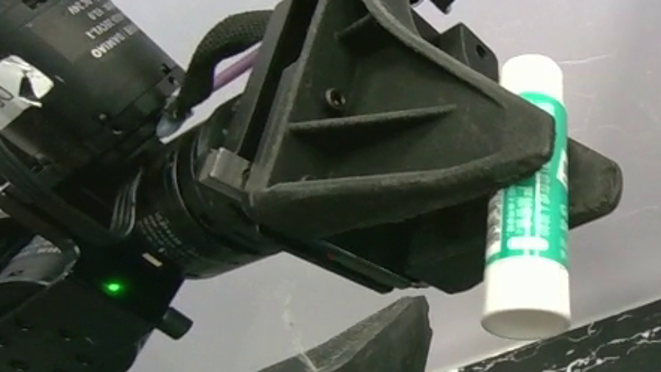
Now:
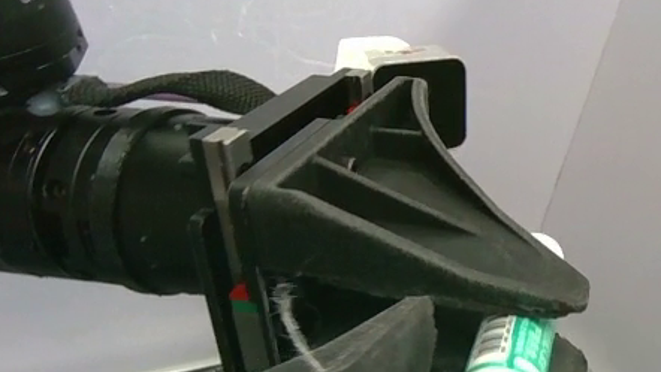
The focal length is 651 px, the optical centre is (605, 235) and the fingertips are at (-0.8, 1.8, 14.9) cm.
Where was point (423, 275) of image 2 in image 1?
[408, 195]
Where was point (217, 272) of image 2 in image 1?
[294, 248]
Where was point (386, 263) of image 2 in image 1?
[376, 202]
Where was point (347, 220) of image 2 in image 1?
[324, 187]
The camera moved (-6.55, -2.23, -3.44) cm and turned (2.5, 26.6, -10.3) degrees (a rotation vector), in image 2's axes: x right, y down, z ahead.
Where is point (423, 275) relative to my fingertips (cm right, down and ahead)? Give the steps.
Match in image 1: (408, 195)
Lens distortion: small
Without the rotation = (408, 195) rotated by (-2.5, -26.6, 10.3) degrees = (5, 137)
Parallax in x = 5 − 423 = -418 px
Pixels from centre = 5 − 605 = -600 px
Depth = (focal length × move right − pixels from centre × move ahead) ÷ parallax = (651 × (-6.55) − (-600) × (-3.44)) ÷ (-418) = (-4264.05 − 2064) ÷ (-418) = -6328.05 ÷ (-418) = 15.1 cm
Right of the camera = (x − centre x) × depth ÷ focal length = (423 − 605) × 15.1 ÷ 651 = -4.2 cm
Down from the camera = (y − centre y) × depth ÷ focal length = (275 − 235) × 15.1 ÷ 651 = 0.9 cm
From the fingertips = (right, down, depth) − fingertips = (-4.2, 0.9, 15.1) − (-0.8, 1.8, 14.9) = (-3.4, -0.9, 0.2) cm
Is that point where the fingertips would close? maybe
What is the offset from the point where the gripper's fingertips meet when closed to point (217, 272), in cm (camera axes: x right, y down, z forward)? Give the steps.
Match in image 1: (294, 248)
Lens distortion: small
Without the rotation = (294, 248) rotated by (-2.5, -26.6, 10.3) degrees = (-229, 171)
Parallax in x = -229 − 217 = -446 px
Pixels from centre = -229 − 605 = -834 px
Depth = (focal length × move right − pixels from centre × move ahead) ÷ parallax = (651 × (-6.55) − (-834) × (-3.44)) ÷ (-446) = (-4264.05 − 2868.96) ÷ (-446) = -7133.01 ÷ (-446) = 16.0 cm
Right of the camera = (x − centre x) × depth ÷ focal length = (217 − 605) × 16.0 ÷ 651 = -9.5 cm
Down from the camera = (y − centre y) × depth ÷ focal length = (272 − 235) × 16.0 ÷ 651 = 0.9 cm
From the fingertips = (right, down, depth) − fingertips = (-9.5, 0.9, 16.0) − (-0.8, 1.8, 14.9) = (-8.7, -0.9, 1.1) cm
Is that point where the fingertips would close? no
